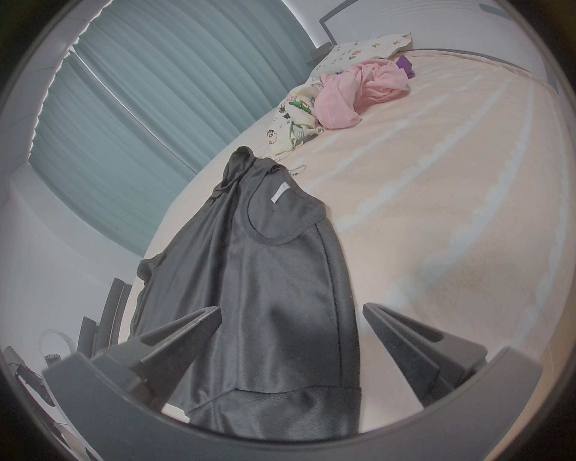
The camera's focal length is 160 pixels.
**Please report the distance between the lens and pixel (400, 117). Use inches. Reply in plain English.**
It's about 6.7 inches away.

**Compare the depth of pixel (295, 185) and pixel (318, 212); which is closer to the camera? Reply in plain English.**
It's pixel (318, 212).

**Report the depth value at pixel (334, 271). Use inches. Reply in plain English.**
I'd estimate 4.4 inches.

**How far does pixel (338, 109) lie from the point of view of this shot? Use inches. Reply in plain English.**
Roughly 8.3 inches from the viewpoint.

**Estimate the true distance between pixel (318, 212) and pixel (295, 185). Use inches. Reply in plain English.**
The distance is about 2.7 inches.

**what's the real distance pixel (338, 109) to pixel (400, 117)
Use inches. Reply in plain English.**
They're about 3.9 inches apart.

**does the camera sit more than 20 inches from pixel (205, 101)**
Yes.

